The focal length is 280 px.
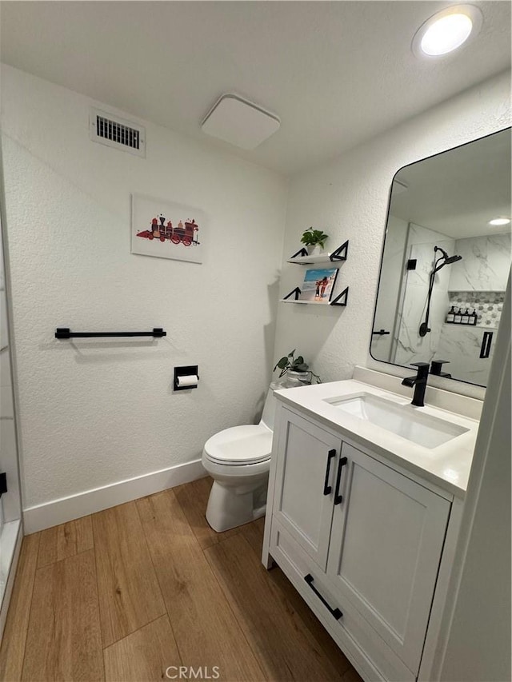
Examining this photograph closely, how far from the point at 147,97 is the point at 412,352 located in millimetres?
1768

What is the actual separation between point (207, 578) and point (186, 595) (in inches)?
4.4

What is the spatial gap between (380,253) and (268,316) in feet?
2.97

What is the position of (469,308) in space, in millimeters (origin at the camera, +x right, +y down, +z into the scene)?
(884, -136, 1157)

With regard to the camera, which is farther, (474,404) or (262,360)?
(262,360)

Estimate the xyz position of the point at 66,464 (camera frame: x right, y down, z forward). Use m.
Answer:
(-1.05, 0.68, 1.55)

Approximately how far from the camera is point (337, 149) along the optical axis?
1.65 metres

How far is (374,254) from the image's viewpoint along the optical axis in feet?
4.95

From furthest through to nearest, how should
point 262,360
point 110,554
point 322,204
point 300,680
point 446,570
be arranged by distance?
1. point 262,360
2. point 322,204
3. point 110,554
4. point 300,680
5. point 446,570

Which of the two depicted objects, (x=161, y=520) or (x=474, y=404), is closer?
(x=474, y=404)

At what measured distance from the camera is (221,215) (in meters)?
1.81

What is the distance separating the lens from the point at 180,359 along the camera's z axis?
182 centimetres

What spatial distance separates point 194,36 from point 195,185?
72 centimetres

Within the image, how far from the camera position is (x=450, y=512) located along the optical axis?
694 mm

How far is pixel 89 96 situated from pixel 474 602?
223cm

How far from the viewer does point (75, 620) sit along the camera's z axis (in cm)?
111

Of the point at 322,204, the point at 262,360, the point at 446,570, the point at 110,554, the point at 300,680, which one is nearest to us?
the point at 446,570

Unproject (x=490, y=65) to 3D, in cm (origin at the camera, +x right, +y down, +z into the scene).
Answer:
(87, -103, 104)

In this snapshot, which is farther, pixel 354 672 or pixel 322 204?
pixel 322 204

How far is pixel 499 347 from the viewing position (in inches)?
19.0

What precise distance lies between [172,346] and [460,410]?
1.54 m

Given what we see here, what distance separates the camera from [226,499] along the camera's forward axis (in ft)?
5.16

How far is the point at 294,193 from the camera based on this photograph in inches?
78.8
